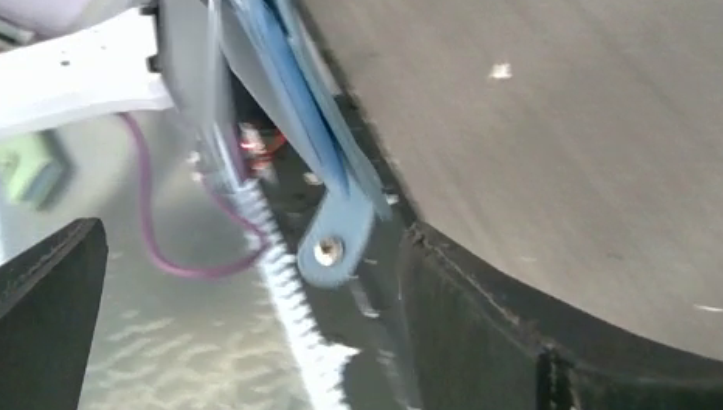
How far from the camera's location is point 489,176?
0.464 meters

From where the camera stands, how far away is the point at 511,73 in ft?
1.539

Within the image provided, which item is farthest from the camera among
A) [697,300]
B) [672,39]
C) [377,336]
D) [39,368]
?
[377,336]

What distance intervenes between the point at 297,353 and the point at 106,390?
22.1 cm

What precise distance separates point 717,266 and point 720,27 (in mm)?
137

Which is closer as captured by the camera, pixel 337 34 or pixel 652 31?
pixel 652 31

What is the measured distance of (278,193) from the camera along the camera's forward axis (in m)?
0.547

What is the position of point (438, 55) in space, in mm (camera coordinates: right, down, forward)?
(54, -110, 500)

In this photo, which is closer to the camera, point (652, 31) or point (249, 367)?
point (652, 31)

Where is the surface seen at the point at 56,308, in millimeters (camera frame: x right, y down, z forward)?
(-53, 18, 111)

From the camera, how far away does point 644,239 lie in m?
0.410

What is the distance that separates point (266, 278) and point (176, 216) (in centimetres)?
12.4

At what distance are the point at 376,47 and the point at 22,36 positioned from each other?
0.455 metres

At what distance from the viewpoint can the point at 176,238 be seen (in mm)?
603

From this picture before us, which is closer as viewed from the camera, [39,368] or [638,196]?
[39,368]

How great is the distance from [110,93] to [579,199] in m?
0.311

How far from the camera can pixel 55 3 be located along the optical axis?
73.2cm

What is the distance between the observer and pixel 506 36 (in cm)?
47.6

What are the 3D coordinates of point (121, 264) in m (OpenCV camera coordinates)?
(-0.234, 0.059, 0.633)

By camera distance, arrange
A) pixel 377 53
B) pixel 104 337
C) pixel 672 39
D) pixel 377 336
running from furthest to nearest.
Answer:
pixel 104 337 > pixel 377 53 > pixel 377 336 > pixel 672 39

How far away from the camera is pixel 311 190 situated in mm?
527

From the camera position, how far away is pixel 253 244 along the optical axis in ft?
1.813
